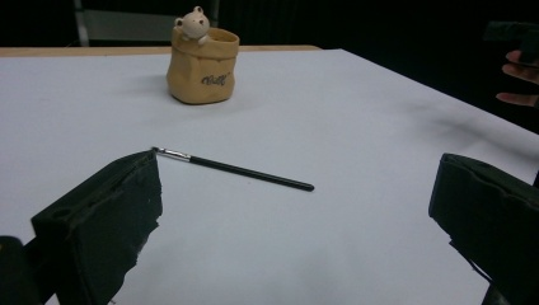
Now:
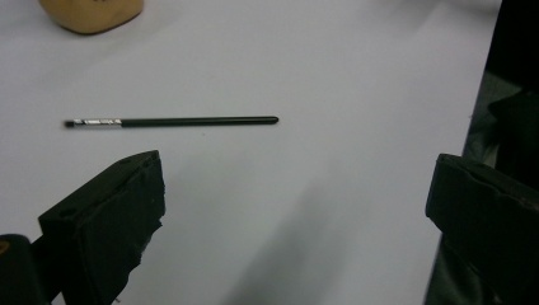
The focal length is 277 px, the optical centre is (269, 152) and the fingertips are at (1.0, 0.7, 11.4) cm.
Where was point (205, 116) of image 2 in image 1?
[254, 171]
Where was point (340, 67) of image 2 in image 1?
[378, 166]
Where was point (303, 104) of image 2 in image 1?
[338, 184]
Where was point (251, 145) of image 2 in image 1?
[285, 200]
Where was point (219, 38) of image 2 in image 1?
[281, 125]
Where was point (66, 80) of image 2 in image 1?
[163, 125]
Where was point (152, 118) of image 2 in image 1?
[214, 162]
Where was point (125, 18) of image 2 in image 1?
[216, 99]
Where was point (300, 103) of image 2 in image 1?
[336, 182]
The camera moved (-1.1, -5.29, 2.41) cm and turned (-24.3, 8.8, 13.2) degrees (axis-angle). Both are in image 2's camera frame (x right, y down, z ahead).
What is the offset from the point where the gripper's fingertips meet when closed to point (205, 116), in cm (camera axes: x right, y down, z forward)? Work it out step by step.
Match in image 1: (254, 171)
Lens distortion: small
Without the rotation = (254, 171) rotated by (24.3, -8.8, -13.2) degrees = (199, 58)
Disparity in y = 58 - 116 = -58 px
Pixels from centre = 58 - 152 = -94 px
Depth = (focal length * move down - pixels from centre * move ahead) / disparity = (277 * (-5.29) - (-94) * 2.41) / (-58) = (-1465.33 - (-226.54)) / (-58) = -1238.79 / (-58) = 21.4 cm
Right of the camera = (x - centre x) * depth / focal length = (205 - 269) * 21.4 / 277 = -4.9 cm
Down from the camera = (y - centre y) * depth / focal length = (116 - 152) * 21.4 / 277 = -2.8 cm
From the fingertips = (right, down, depth) - fingertips = (-4.9, -2.8, 21.4) - (1.0, 0.7, 11.4) = (-5.9, -3.5, 10.0) cm
Between the fingers? no
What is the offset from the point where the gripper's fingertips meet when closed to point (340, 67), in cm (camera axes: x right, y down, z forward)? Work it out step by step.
Match in image 1: (378, 166)
Lens distortion: small
Without the rotation = (378, 166) rotated by (24.3, -8.8, -13.2) degrees = (325, 24)
Disparity in y = 24 - 67 = -43 px
Pixels from centre = 24 - 152 = -128 px
Depth = (focal length * move down - pixels from centre * move ahead) / disparity = (277 * (-5.29) - (-128) * 2.41) / (-43) = (-1465.33 - (-308.48)) / (-43) = -1156.85 / (-43) = 26.9 cm
Right of the camera = (x - centre x) * depth / focal length = (340 - 269) * 26.9 / 277 = 6.9 cm
Down from the camera = (y - centre y) * depth / focal length = (67 - 152) * 26.9 / 277 = -8.3 cm
From the fingertips = (right, down, depth) - fingertips = (6.9, -8.3, 26.9) - (1.0, 0.7, 11.4) = (5.9, -9.0, 15.5) cm
Between the fingers? no
